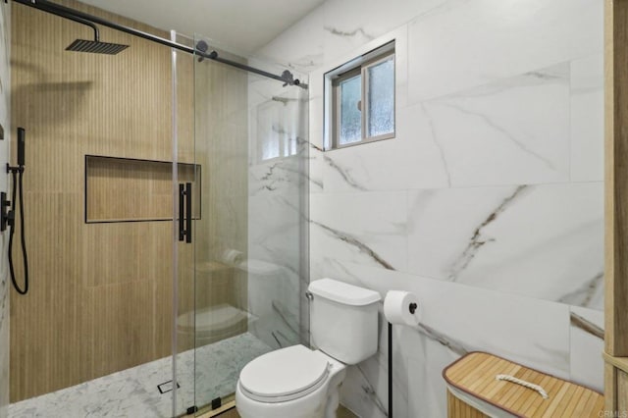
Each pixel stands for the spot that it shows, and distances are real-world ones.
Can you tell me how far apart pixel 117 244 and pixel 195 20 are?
1.79 metres

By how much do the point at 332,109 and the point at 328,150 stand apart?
29 cm

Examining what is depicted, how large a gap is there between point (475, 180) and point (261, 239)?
1.27m

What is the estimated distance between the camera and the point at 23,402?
1913 mm

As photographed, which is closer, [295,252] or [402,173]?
[402,173]

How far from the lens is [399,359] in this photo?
160cm

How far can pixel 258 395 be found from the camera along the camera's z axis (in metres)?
1.31

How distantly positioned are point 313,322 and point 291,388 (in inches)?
19.0

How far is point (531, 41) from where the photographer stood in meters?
1.17

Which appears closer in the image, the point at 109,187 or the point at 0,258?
the point at 0,258

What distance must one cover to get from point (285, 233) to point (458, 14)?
1529 millimetres

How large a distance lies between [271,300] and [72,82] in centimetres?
200

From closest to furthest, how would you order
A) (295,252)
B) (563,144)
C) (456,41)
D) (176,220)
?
(563,144), (456,41), (176,220), (295,252)

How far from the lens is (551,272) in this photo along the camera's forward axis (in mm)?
1116

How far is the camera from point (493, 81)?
1.27m

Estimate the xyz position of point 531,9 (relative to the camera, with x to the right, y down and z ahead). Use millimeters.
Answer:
(820, -754, 1159)

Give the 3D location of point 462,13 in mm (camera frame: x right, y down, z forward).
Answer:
(656, -864, 1355)

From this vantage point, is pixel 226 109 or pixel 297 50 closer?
pixel 226 109

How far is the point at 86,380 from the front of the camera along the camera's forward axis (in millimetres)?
2152

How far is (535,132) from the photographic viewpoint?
1159 millimetres

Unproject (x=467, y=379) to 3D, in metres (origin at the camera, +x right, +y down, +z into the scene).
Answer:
(0.54, 0.60, 1.08)

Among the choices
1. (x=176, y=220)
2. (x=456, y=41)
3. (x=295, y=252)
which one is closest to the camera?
(x=456, y=41)

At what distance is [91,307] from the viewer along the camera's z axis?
2180mm
